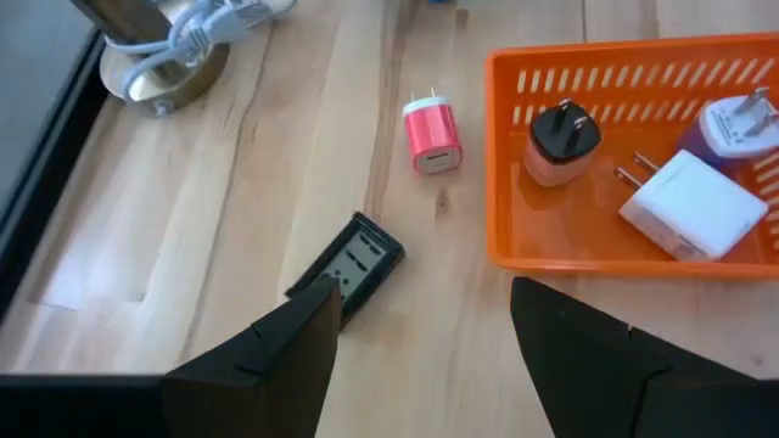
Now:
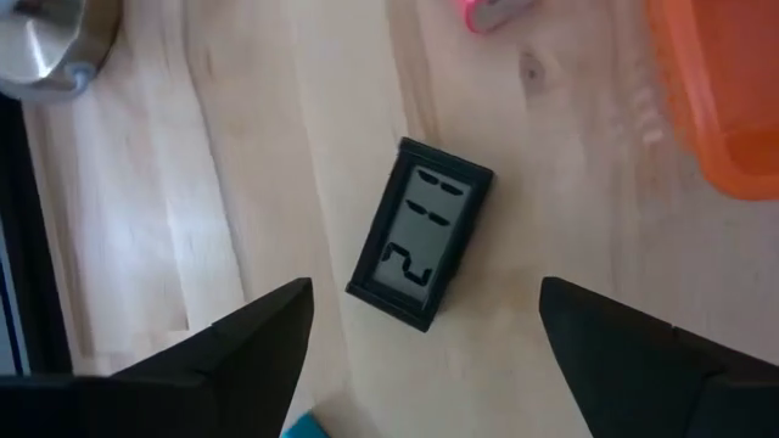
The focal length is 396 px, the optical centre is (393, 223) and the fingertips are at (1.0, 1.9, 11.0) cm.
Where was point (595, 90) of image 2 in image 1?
[472, 224]
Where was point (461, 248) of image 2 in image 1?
[370, 289]
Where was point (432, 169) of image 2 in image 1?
[368, 235]
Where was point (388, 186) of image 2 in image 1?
[337, 238]
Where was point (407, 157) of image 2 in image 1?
[355, 223]
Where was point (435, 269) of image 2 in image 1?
[347, 297]
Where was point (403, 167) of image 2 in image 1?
[351, 228]
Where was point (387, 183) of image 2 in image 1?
[337, 235]
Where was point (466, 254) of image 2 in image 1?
[373, 295]
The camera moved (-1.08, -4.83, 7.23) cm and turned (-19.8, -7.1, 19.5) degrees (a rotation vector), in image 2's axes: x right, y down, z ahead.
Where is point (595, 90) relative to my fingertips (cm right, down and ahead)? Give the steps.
Same point in image 1: (472, 224)
Lens distortion: small
With the camera's turn undone = (472, 224) rotated by (19.8, 7.1, -19.5) degrees = (503, 42)
Shift in x = 503 - 595 = -92 px
Pixels from centre = 503 - 393 = 110 px
Depth = (focal length · move right - pixels from centre · move ahead) / shift = (396 · (-1.08) - 110 · 7.23) / (-92) = (-427.68 - 795.3) / (-92) = -1222.98 / (-92) = 13.3 cm
Right of the camera = (x - centre x) · depth / focal length = (595 - 393) · 13.3 / 396 = 6.8 cm
Down from the camera = (y - centre y) · depth / focal length = (90 - 223) · 13.3 / 396 = -4.5 cm
Offset = (right, down, depth) - fingertips = (6.8, -4.5, 13.3) - (1.0, 1.9, 11.0) = (5.8, -6.4, 2.3) cm
Between the fingers? no
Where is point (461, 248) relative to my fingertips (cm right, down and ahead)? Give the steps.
Same point in image 1: (370, 289)
Lens distortion: small
With the camera's turn undone = (370, 289) rotated by (19.8, 7.1, -19.5) degrees = (419, 149)
Shift in y = 149 - 248 = -99 px
Pixels from centre = 149 - 223 = -74 px
Depth = (focal length · move down - pixels from centre · move ahead) / shift = (396 · (-4.83) - (-74) · 7.23) / (-99) = (-1912.68 - (-535.02)) / (-99) = -1377.66 / (-99) = 13.9 cm
Right of the camera = (x - centre x) · depth / focal length = (461 - 393) · 13.9 / 396 = 2.4 cm
Down from the camera = (y - centre y) · depth / focal length = (248 - 223) · 13.9 / 396 = 0.9 cm
Offset = (right, down, depth) - fingertips = (2.4, 0.9, 13.9) - (1.0, 1.9, 11.0) = (1.4, -1.0, 2.9) cm
Between the fingers? no
